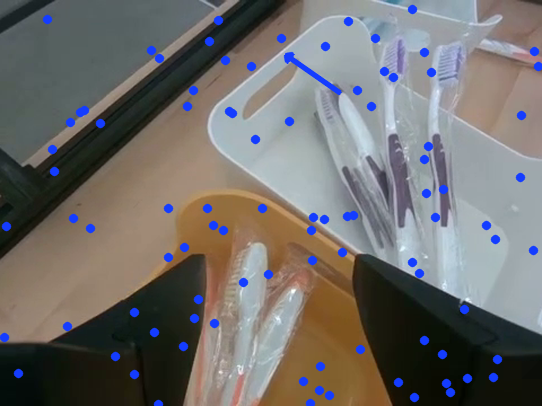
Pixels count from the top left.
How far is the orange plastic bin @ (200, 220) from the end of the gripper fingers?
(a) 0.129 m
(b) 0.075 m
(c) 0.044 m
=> b
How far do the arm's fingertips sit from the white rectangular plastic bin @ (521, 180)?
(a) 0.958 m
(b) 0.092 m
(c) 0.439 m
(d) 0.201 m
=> d
